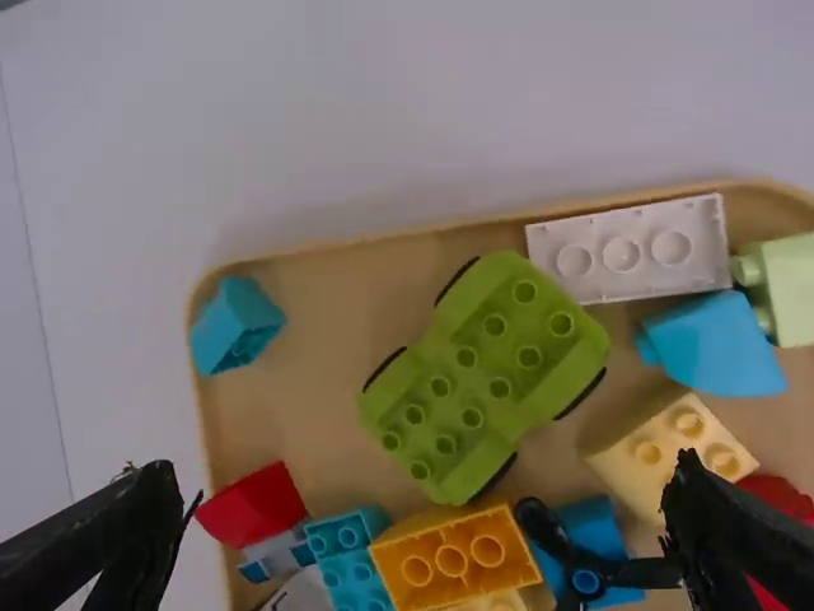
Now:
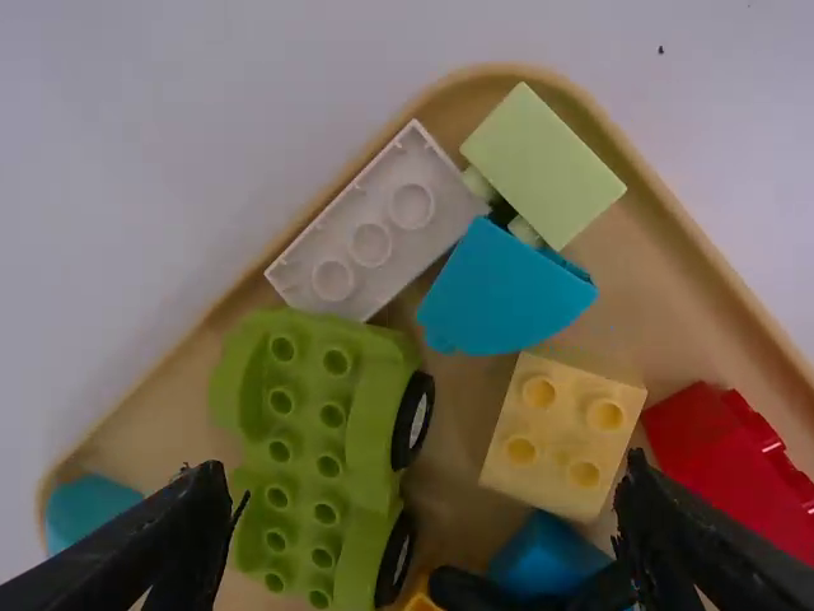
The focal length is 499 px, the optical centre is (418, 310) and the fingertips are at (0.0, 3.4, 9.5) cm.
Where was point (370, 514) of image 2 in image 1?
[499, 437]
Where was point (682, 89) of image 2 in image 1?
out of view
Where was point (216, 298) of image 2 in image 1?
[469, 222]
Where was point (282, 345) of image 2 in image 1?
[525, 289]
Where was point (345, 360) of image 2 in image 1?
[569, 327]
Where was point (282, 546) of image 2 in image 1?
[417, 421]
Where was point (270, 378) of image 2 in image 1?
[497, 305]
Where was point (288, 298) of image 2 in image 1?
[531, 253]
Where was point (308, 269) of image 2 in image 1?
[558, 242]
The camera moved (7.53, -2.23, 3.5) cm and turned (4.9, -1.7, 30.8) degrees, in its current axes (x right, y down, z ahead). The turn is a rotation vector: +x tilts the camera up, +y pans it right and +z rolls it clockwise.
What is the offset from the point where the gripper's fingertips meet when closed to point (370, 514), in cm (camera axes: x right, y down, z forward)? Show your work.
Match in image 1: (499, 437)
Lens distortion: small
Without the rotation = (499, 437) rotated by (-4.9, 1.7, -30.8) degrees = (582, 417)
Shift in x = 582 − 370 = 212 px
Pixels from centre = 582 − 418 = 164 px
Depth = (focal length × move right − pixels from centre × move ahead) ÷ shift = (499 × 7.53 − 164 × 3.5) ÷ 212 = (3757.47 − 574) ÷ 212 = 3183.47 ÷ 212 = 15.0 cm
Right of the camera = (x − centre x) × depth ÷ focal length = (370 − 418) × 15.0 ÷ 499 = -1.4 cm
Down from the camera = (y − centre y) × depth ÷ focal length = (514 − 310) × 15.0 ÷ 499 = 6.1 cm
From the fingertips = (right, down, depth) − fingertips = (-1.4, 6.1, 15.0) − (0.0, 3.4, 9.5) = (-1.4, 2.7, 5.5) cm
If I closed now, would that point be between the fingertips? no
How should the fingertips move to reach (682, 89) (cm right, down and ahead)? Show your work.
Match in image 1: out of view, so can't triangulate
Depth ≈ 12.6 cm
Right of the camera ≈ 6.8 cm
Down from the camera ≈ -5.7 cm
From the fingertips = (right, down, depth) − fingertips = (6.8, -5.7, 12.6) − (0.0, 3.4, 9.5) = (6.8, -9.1, 3.1) cm
If I closed now, would that point be between the fingertips? no
